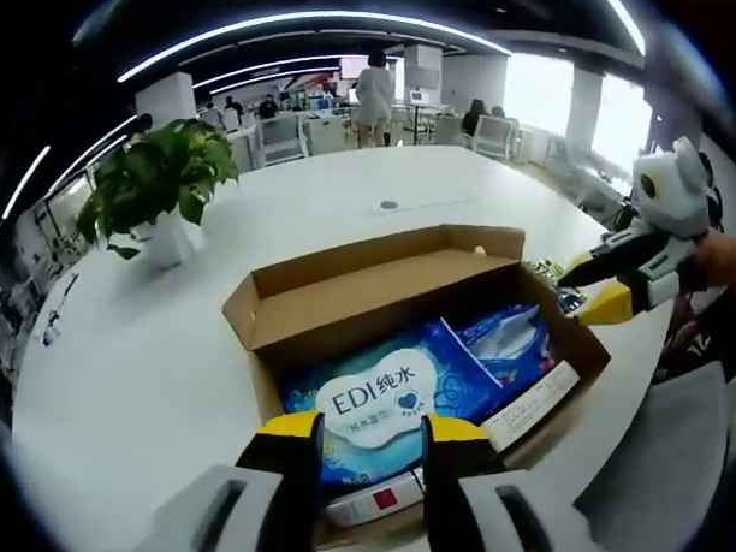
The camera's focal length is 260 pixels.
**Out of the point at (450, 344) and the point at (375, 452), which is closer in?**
The point at (375, 452), by the look of it.

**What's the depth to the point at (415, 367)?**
Depth: 210 millimetres.

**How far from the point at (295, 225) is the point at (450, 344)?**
395 millimetres or so.

